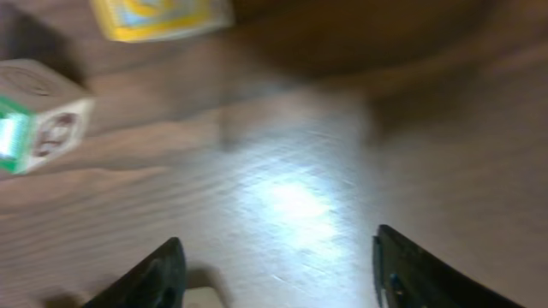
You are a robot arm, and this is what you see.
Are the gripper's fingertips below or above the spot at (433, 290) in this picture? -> above
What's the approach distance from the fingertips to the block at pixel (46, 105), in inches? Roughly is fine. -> 1 in
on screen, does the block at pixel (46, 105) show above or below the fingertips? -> above
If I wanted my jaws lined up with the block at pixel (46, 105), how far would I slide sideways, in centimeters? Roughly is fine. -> left: 8 cm
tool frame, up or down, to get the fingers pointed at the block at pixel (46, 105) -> up
